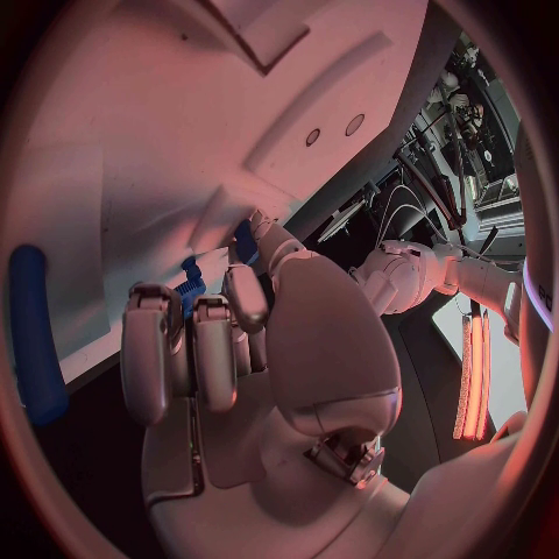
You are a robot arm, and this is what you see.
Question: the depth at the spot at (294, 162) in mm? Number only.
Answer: 99

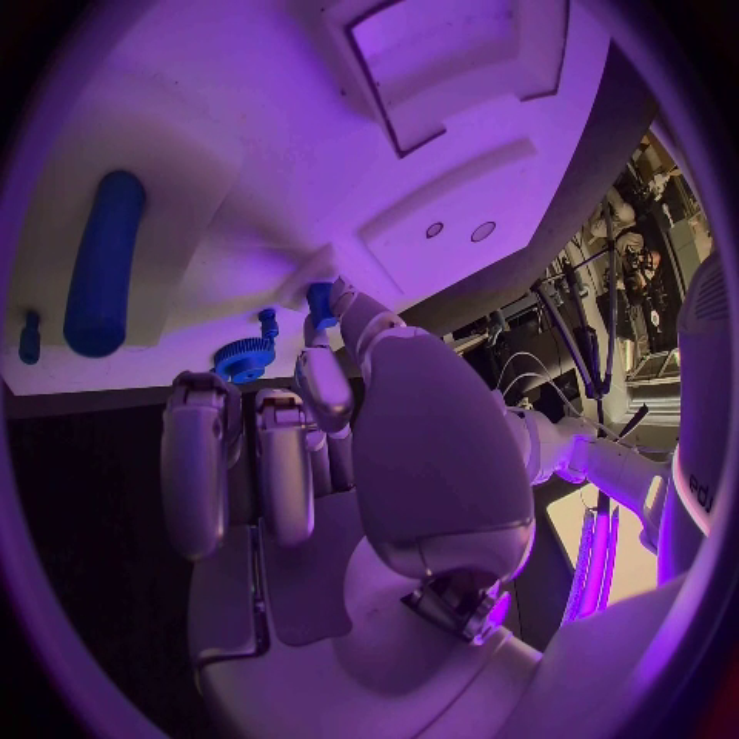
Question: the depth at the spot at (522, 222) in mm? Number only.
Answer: 135

